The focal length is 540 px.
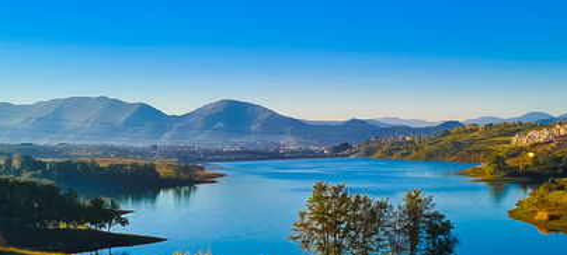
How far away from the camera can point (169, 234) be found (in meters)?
75.7

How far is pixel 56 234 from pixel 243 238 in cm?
2231

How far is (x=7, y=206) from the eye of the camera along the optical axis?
2809 inches

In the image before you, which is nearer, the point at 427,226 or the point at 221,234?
the point at 427,226

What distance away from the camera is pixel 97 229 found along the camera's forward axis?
255 feet

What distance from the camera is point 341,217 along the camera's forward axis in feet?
139

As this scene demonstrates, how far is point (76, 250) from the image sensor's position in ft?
209

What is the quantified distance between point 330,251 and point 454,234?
31.4 meters

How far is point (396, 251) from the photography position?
43393mm

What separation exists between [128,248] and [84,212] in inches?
330

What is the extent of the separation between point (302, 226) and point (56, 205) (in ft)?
139

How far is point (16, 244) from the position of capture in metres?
64.0

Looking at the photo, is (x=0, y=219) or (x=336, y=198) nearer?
(x=336, y=198)

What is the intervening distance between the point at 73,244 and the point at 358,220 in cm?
3856

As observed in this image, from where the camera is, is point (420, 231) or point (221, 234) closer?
point (420, 231)

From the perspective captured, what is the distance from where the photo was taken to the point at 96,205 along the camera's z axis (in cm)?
7125

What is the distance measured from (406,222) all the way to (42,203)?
48756 millimetres

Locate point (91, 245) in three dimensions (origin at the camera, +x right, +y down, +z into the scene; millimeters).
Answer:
(-22694, 14137, 65935)

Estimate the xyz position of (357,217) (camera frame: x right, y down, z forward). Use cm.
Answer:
(580, 711, 4218)

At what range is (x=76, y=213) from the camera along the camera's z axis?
70.5 m

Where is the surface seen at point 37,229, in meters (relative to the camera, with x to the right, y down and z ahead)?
(-29.95, 12.46, 68.14)
